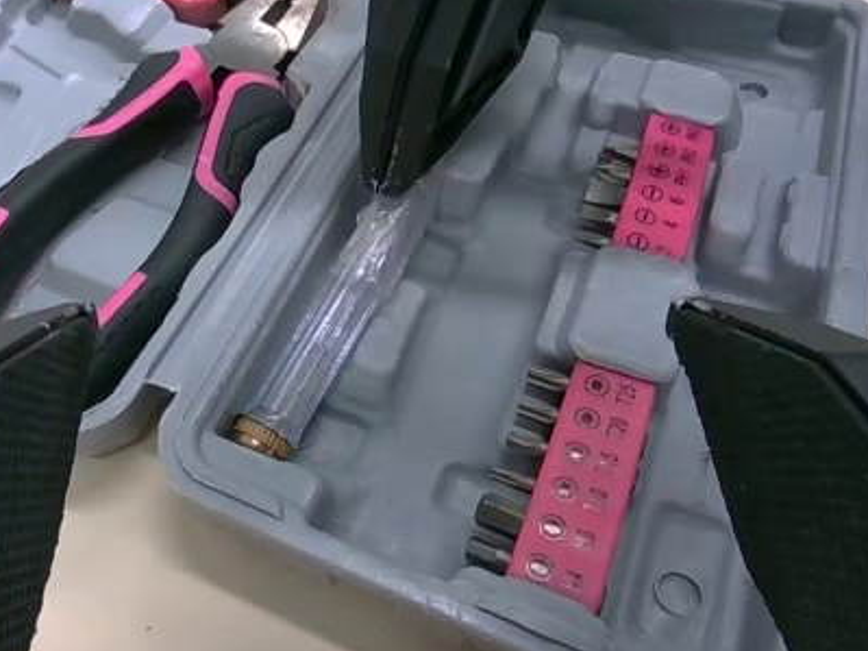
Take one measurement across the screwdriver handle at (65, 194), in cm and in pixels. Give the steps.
Actual span ≈ 1.7 cm
Edge pixels: (34, 162), (82, 212)
Span in the image = √((82 - 34)² + (212 - 162)²) = 69 px
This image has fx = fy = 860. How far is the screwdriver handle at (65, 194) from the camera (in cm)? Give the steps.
Depth = focal length · actual span / span in the image = 860 · 1.7 / 69 = 21.2 cm
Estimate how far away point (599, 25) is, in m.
0.258
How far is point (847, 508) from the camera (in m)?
0.069
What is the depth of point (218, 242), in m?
0.199
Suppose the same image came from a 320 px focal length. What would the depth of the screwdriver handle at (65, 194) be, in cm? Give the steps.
Depth = focal length · actual span / span in the image = 320 · 1.7 / 69 = 7.9 cm
